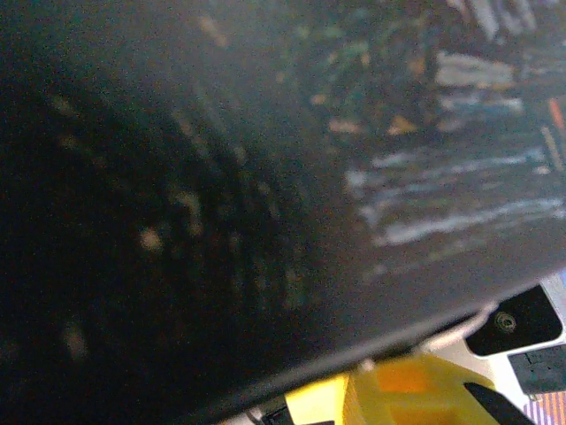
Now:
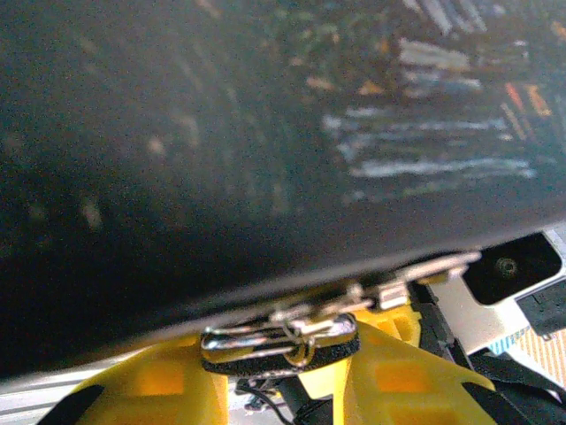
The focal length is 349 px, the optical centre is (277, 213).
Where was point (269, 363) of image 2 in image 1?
moved
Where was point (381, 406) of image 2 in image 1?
on the gripper
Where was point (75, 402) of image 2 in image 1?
on the gripper
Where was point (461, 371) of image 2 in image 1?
on the gripper
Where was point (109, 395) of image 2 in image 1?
on the gripper
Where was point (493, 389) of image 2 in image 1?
on the gripper
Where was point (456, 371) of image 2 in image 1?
on the gripper
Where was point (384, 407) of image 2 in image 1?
on the gripper
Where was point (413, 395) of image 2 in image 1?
on the gripper
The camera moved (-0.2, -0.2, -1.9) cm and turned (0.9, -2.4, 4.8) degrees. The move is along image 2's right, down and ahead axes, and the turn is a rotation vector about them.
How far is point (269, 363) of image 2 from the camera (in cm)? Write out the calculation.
In image 1: it moved, so can't triangulate
Depth by eye ~ 7.0 cm
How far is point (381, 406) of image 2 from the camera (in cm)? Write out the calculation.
In image 1: it moves with the camera, so can't triangulate
Depth by eye ~ 5.6 cm
